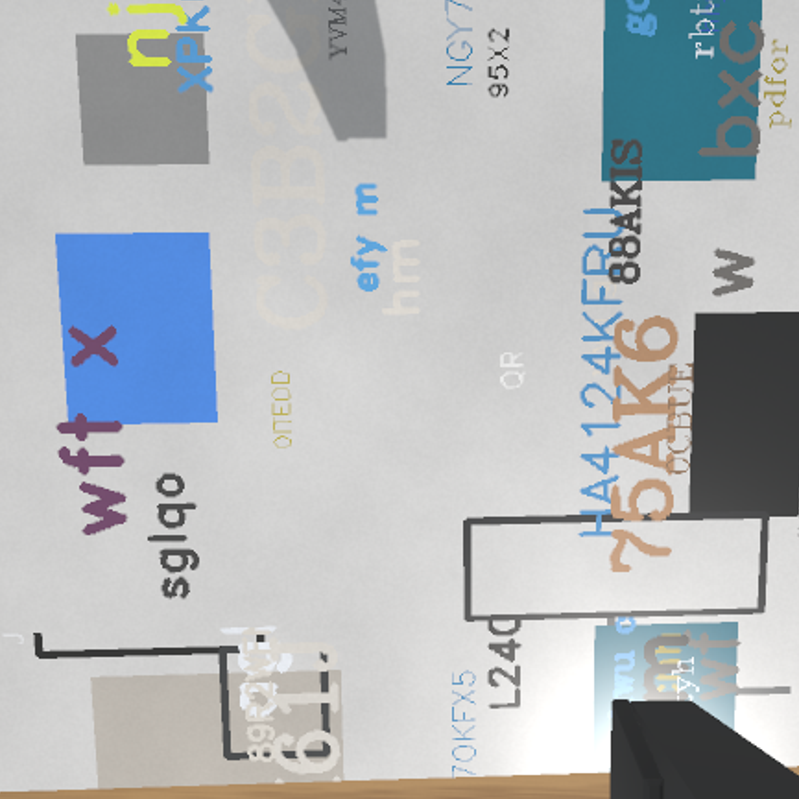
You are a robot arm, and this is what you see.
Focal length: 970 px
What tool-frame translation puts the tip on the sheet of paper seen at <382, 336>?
1.1 cm to the right / 3.5 cm up / 8.9 cm forward

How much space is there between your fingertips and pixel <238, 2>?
approx. 13.3 cm

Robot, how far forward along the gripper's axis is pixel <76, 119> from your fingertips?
approx. 8.8 cm

